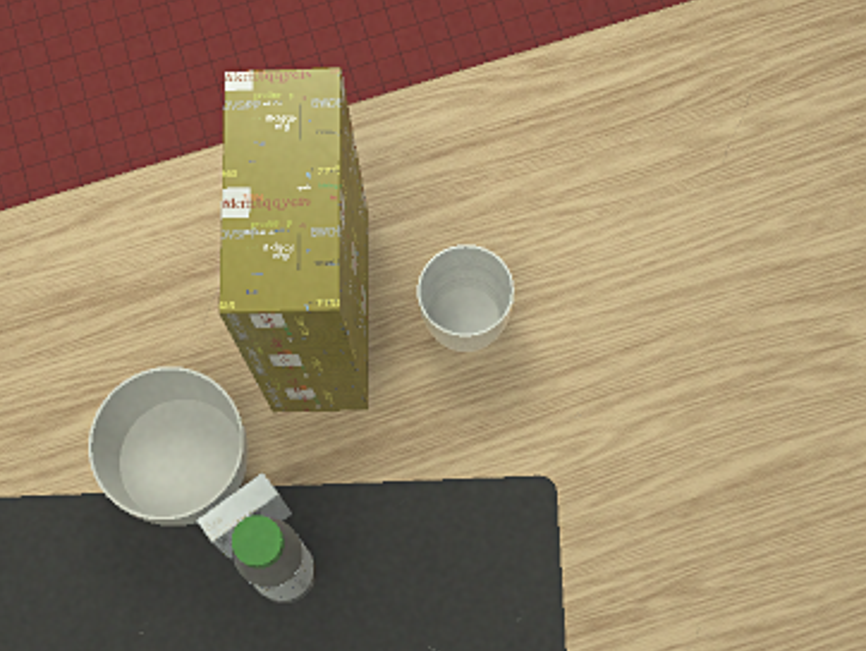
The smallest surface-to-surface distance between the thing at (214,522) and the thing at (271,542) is 0.9 cm.
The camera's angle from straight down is 18°.
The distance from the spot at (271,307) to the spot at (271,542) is 14.5 cm.
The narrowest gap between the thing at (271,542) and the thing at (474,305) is 16.4 cm.
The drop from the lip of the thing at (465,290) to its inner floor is 6.0 cm.
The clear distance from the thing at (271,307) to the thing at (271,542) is 9.1 cm.
